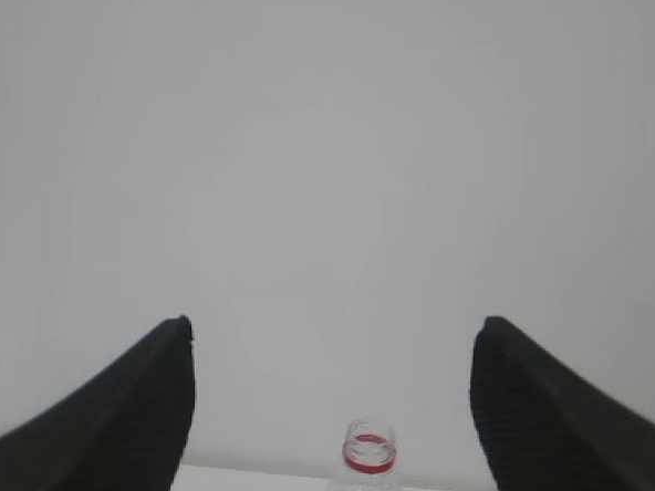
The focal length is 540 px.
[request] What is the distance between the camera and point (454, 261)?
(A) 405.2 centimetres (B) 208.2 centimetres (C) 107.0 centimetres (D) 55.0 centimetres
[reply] D
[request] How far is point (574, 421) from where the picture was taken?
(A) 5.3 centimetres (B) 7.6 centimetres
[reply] B
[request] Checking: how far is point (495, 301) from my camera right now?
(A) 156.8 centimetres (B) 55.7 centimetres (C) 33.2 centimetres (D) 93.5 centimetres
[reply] B
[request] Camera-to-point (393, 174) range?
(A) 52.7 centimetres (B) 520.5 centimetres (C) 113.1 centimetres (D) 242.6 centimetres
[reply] A
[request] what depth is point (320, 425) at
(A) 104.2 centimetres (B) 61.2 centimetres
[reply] B
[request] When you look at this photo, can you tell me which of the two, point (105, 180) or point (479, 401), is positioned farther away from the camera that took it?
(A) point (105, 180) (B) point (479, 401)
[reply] A
